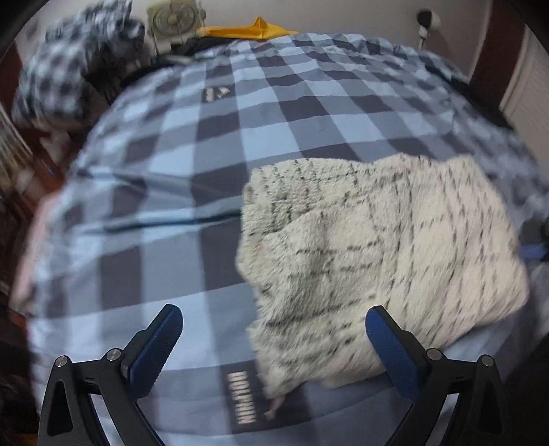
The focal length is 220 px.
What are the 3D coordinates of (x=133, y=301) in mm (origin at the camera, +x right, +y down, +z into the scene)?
(-163, 87, 204)

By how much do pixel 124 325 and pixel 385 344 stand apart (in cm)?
25.5

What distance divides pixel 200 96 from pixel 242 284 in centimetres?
43.1

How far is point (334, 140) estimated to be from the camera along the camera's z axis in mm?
317

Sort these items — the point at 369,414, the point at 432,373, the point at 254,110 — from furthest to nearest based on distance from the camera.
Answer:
the point at 254,110 > the point at 369,414 > the point at 432,373

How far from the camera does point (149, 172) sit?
298 mm

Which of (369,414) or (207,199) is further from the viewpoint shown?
(207,199)

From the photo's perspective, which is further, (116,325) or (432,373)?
(116,325)

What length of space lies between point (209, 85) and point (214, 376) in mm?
570

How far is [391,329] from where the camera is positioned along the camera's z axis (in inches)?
3.17

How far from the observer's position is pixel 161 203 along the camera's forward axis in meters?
0.27

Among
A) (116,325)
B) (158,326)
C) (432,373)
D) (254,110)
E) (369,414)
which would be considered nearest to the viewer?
(432,373)

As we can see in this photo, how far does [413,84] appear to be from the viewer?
45.9 cm

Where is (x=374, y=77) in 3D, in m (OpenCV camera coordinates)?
(0.262, -0.394, 0.451)

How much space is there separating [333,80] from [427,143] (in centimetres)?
25.8

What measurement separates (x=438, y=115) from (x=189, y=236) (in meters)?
0.58

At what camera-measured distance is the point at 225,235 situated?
241 mm

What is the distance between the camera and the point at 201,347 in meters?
0.18

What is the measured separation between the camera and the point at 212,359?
0.578 ft

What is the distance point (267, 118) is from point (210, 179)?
15.9 cm

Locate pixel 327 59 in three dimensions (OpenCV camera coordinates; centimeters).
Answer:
(15.2, -48.1, 50.0)

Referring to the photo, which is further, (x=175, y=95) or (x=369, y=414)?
(x=175, y=95)

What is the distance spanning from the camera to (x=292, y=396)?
0.511 feet
